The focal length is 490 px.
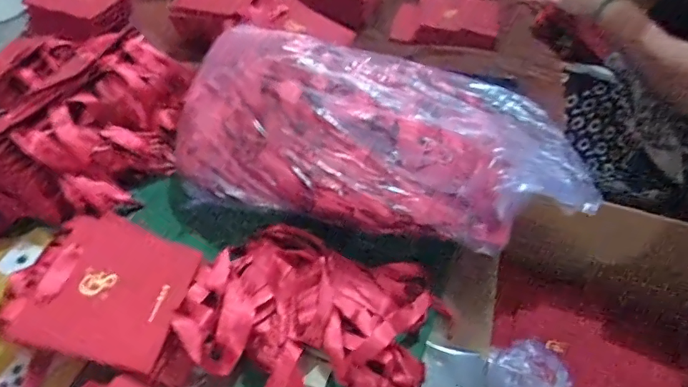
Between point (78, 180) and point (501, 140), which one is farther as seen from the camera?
point (78, 180)

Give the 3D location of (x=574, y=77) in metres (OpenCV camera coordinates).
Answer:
(0.412, -0.207, 0.876)

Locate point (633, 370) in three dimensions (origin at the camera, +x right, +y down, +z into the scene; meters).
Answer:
(0.496, 0.303, 0.840)

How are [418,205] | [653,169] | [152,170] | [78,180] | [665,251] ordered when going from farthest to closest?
[653,169]
[665,251]
[152,170]
[78,180]
[418,205]

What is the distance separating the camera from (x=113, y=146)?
2.085 ft

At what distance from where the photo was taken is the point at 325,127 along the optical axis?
51.6 centimetres

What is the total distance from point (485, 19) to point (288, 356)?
80.1 centimetres

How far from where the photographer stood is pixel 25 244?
60.9cm

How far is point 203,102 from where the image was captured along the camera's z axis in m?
0.58

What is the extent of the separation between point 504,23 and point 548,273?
0.51 m

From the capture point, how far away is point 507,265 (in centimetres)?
83.9

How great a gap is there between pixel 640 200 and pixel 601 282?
187mm

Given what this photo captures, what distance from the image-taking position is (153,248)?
55.1 centimetres

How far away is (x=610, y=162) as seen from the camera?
0.88m

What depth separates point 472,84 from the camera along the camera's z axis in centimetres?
58.9

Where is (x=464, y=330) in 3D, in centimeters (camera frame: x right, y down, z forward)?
(22.2, 25.1, 89.9)

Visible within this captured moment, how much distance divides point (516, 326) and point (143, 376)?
0.65m

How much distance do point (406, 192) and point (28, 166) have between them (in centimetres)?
44.1

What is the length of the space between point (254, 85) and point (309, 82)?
6.0 cm

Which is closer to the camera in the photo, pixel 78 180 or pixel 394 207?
pixel 394 207

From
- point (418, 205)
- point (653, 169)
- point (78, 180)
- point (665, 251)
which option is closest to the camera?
point (418, 205)

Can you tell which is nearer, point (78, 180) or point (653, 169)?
point (78, 180)

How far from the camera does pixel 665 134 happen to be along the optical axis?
0.82 m
